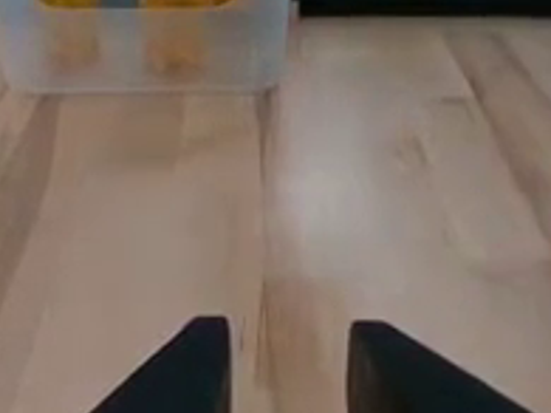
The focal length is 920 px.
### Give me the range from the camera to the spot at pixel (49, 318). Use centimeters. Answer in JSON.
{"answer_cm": 37.8}

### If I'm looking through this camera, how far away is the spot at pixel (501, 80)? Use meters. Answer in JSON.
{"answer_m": 0.627}

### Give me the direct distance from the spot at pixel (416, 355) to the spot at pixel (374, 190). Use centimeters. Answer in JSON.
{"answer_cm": 38.9}

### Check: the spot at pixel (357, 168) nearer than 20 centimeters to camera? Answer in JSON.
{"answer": false}

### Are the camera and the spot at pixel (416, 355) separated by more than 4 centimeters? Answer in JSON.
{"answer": true}

